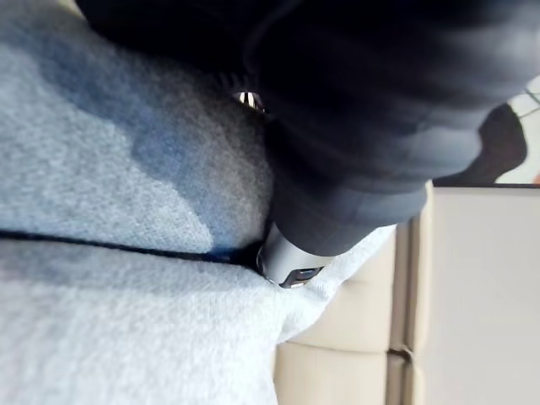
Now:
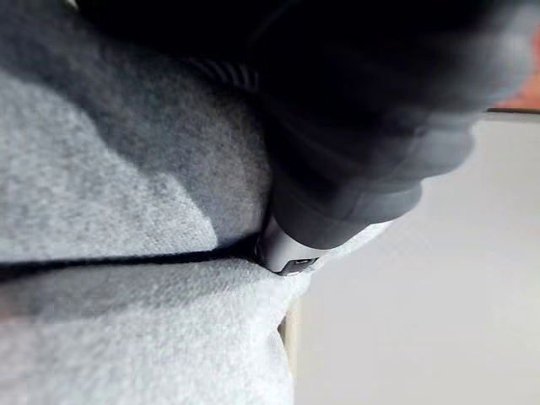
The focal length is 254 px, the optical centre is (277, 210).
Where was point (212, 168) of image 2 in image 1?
moved
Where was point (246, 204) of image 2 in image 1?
moved
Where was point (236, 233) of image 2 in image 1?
moved
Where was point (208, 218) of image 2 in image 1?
moved
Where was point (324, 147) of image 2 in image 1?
on the gripper
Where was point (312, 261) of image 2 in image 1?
on the gripper
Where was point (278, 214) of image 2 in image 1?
on the gripper
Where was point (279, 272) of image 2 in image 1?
on the gripper
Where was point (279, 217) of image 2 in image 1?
on the gripper
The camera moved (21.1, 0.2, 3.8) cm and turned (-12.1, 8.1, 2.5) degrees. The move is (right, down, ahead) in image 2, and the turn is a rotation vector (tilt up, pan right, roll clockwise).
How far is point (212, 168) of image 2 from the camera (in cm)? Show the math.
Same point in image 1: it moved, so can't triangulate
Depth by eye ≈ 6.3 cm
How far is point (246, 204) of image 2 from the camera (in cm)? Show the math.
Same point in image 1: it moved, so can't triangulate
Depth by eye ≈ 7.0 cm
